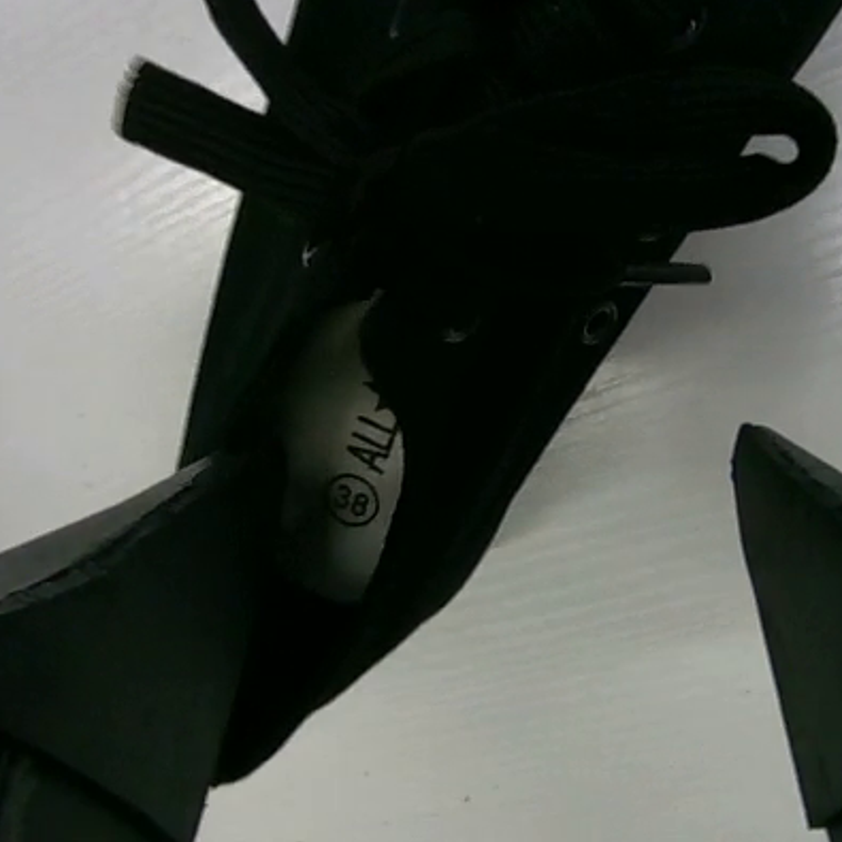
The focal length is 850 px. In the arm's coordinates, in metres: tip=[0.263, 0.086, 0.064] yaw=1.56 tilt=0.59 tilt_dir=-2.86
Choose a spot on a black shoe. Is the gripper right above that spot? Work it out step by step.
Black shoe: pixel (559, 15)
Going straight down, the gripper lands at: (507, 449)
Gap right in the image ≈ 0.013 m
Gap up in the image ≈ 0.071 m
Image right, in the arm's axes = (cos(yaw), sin(yaw)) = (cos(1.56), sin(1.56)) = (0.011, 1.000)
Image up, in the arm's axes = (-sin(yaw), cos(yaw)) = (-1.000, 0.011)
Move = gap right × image right + gap up × image up = 0.013 × (0.011, 1.000) + 0.071 × (-1.000, 0.011) = (-0.071, 0.014) m
Target = tip + move = (0.263, 0.086) + (-0.071, 0.014) = (0.192, 0.100) m
Length of the move = √((-0.071)² + 0.014²) = 0.072 m
Lined up (within 0.02 m)? 0.072 ≥ 0.02, so no
